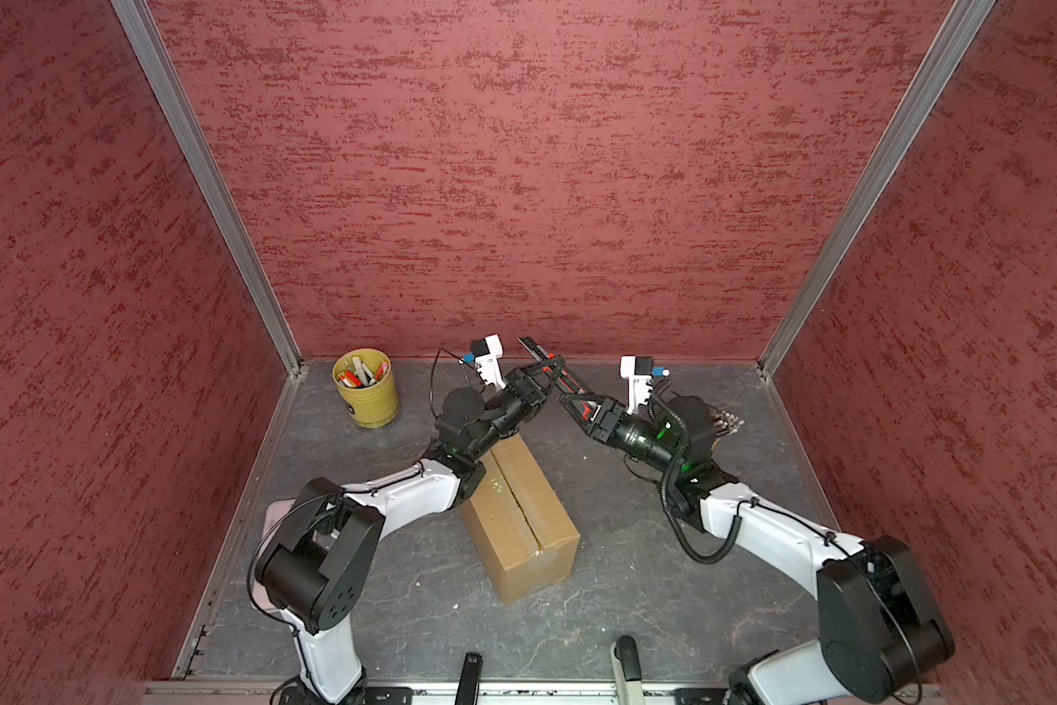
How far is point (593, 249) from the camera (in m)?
1.014
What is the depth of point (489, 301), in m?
1.119
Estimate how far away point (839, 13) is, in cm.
72.3
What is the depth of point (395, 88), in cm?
79.0
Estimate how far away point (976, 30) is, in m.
0.719
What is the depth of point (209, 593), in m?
0.927
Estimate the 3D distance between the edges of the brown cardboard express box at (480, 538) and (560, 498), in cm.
14.5
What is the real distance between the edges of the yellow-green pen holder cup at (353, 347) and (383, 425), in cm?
17.4
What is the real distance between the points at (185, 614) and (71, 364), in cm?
47.6
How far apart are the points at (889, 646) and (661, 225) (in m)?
0.785
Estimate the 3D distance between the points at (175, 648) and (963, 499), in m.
1.280
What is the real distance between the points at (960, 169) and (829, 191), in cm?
20.6
